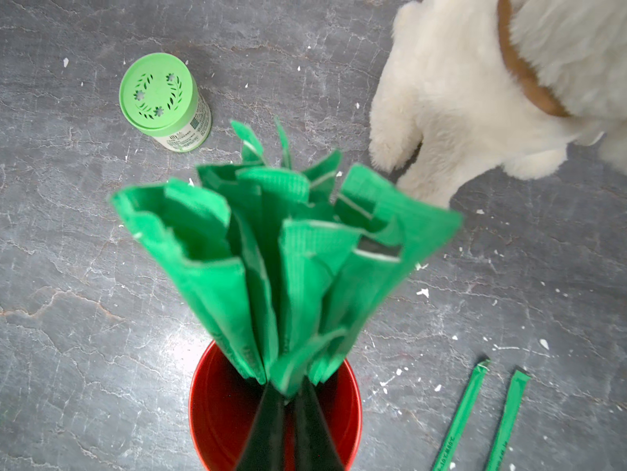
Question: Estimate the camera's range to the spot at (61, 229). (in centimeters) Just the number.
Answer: 25.8

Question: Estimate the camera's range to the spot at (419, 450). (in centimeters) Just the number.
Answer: 24.4

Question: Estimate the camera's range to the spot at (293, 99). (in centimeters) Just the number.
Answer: 27.2

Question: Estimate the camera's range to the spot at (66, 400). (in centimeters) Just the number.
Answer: 24.3

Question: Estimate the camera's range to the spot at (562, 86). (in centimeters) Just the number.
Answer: 13.3

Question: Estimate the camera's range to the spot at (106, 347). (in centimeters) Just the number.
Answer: 24.8

